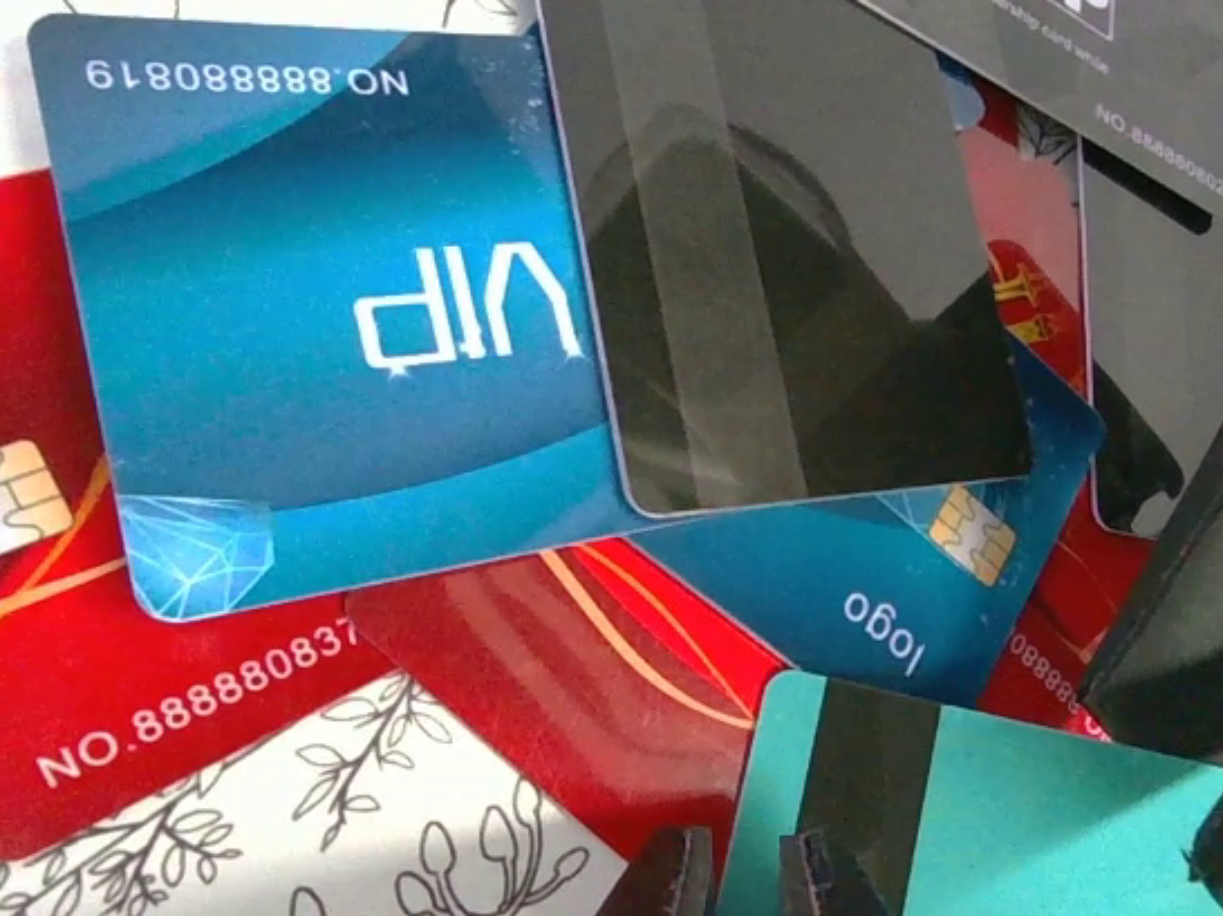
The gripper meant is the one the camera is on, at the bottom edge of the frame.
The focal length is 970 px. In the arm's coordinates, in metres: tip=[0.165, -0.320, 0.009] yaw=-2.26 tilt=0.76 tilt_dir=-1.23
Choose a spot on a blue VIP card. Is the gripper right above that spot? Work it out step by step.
Blue VIP card: at (881, 583)
Going straight down, the gripper lands at: (738, 882)
Error right in the picture ~ 0.017 m
Error up in the picture ~ 0.031 m
Picture right, in the arm's axes = (cos(yaw), sin(yaw)) = (cos(-2.26), sin(-2.26)) = (-0.636, -0.772)
Picture up, in the arm's axes = (-sin(yaw), cos(yaw)) = (0.772, -0.636)
Move = error right * picture right + error up * picture up = 0.017 * (-0.636, -0.772) + 0.031 * (0.772, -0.636) = (0.013, -0.033) m
Goal = tip + move = (0.165, -0.320) + (0.013, -0.033) = (0.178, -0.353) m
Distance to move = sqrt(0.013**2 + (-0.033)**2) = 0.035 m
Lined up (within 0.02 m)? 0.035 >= 0.02, so no
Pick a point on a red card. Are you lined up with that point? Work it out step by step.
Red card: at (75, 699)
Going straight down, the gripper lands at: (738, 882)
Error right in the picture ~ -0.059 m
Error up in the picture ~ 0.018 m
Picture right, in the arm's axes = (cos(yaw), sin(yaw)) = (cos(-2.26), sin(-2.26)) = (-0.636, -0.772)
Picture up, in the arm's axes = (-sin(yaw), cos(yaw)) = (0.772, -0.636)
Move = error right * picture right + error up * picture up = -0.059 * (-0.636, -0.772) + 0.018 * (0.772, -0.636) = (0.051, 0.034) m
Goal = tip + move = (0.165, -0.320) + (0.051, 0.034) = (0.216, -0.286) m
Distance to move = sqrt(0.051**2 + 0.034**2) = 0.061 m
Lined up (within 0.02 m)? 0.061 >= 0.02, so no
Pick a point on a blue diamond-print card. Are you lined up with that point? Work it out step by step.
Blue diamond-print card: at (312, 180)
Going straight down, the gripper lands at: (738, 882)
Error right in the picture ~ -0.045 m
Error up in the picture ~ 0.065 m
Picture right, in the arm's axes = (cos(yaw), sin(yaw)) = (cos(-2.26), sin(-2.26)) = (-0.636, -0.772)
Picture up, in the arm's axes = (-sin(yaw), cos(yaw)) = (0.772, -0.636)
Move = error right * picture right + error up * picture up = -0.045 * (-0.636, -0.772) + 0.065 * (0.772, -0.636) = (0.079, -0.007) m
Goal = tip + move = (0.165, -0.320) + (0.079, -0.007) = (0.244, -0.327) m
Distance to move = sqrt(0.079**2 + (-0.007)**2) = 0.079 m
Lined up (within 0.02 m)? 0.079 >= 0.02, so no
